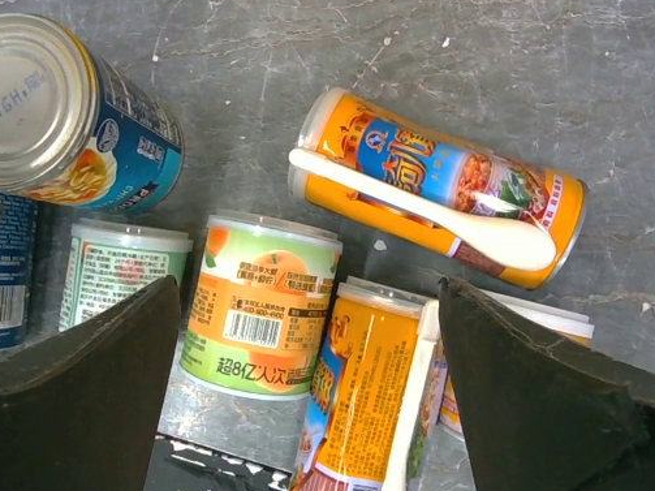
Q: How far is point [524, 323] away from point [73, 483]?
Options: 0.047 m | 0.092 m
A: 0.092 m
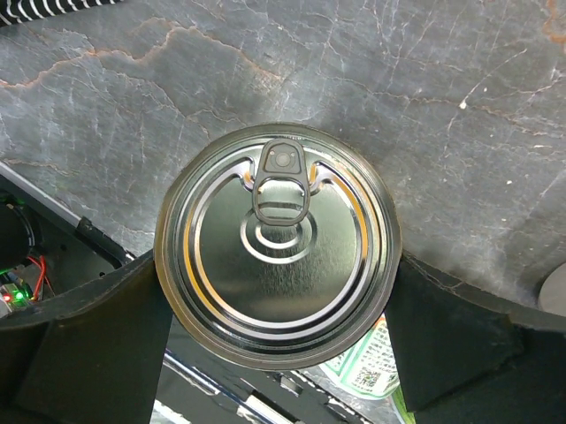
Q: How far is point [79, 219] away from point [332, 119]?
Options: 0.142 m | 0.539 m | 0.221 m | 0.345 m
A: 0.221 m
